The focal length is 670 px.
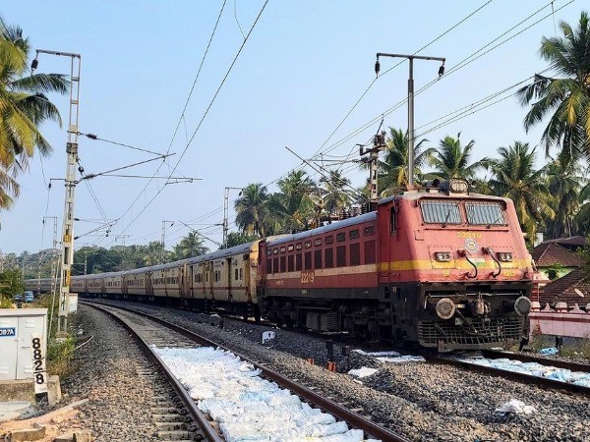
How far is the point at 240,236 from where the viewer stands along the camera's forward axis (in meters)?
77.4

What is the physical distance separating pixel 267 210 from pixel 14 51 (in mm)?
46684

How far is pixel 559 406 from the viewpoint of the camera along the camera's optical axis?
28.3 feet

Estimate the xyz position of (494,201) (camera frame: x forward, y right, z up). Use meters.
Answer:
(14.29, 4.29, 0.41)

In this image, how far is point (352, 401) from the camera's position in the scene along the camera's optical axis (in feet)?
30.2

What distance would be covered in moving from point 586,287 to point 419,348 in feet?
72.5

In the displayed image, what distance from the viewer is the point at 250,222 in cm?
6997

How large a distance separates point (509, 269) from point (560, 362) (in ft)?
7.28

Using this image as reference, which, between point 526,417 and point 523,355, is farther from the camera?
point 523,355

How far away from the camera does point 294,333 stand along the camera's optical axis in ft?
65.6

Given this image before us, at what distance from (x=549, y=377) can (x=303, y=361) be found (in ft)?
15.9

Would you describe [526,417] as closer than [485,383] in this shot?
Yes

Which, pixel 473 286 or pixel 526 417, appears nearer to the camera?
pixel 526 417

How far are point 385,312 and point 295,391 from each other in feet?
15.6

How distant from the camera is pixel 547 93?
29073 mm

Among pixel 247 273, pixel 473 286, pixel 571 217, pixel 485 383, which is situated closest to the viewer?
pixel 485 383

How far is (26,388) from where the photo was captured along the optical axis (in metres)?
10.5

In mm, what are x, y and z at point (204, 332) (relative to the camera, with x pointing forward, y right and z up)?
(22135, -3009, -3696)

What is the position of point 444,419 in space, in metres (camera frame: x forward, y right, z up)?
(7.81, 1.76, -2.34)

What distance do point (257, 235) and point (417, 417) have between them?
210 ft

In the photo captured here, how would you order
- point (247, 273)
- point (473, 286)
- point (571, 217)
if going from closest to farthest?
point (473, 286)
point (247, 273)
point (571, 217)

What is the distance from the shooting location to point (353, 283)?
1559cm

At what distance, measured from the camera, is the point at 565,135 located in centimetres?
2873
